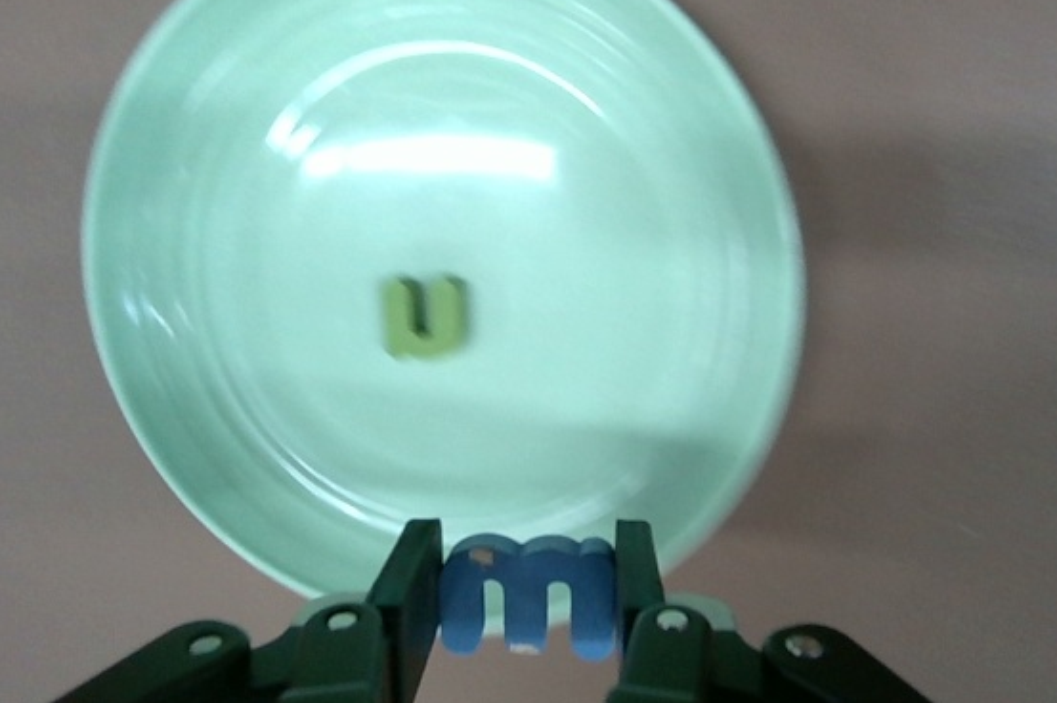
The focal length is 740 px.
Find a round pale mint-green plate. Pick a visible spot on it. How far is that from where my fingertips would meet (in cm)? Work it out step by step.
Where the fingertips would meet: pixel (525, 588), depth ≈ 16.4 cm
Round pale mint-green plate: pixel (432, 94), depth ≈ 21.0 cm
Ahead = object depth − fingertip depth = 21.0 − 16.4 = 4.6 cm
Right of the fingertips ≈ -2.9 cm
Down from the fingertips ≈ -12.3 cm
Total distance = √(ahead² + right² + down²) = √(4.6² + (-2.9)² + (-12.3)²) = 13.4 cm
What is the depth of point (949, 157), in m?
0.198
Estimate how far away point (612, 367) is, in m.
0.218
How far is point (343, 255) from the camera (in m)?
0.223
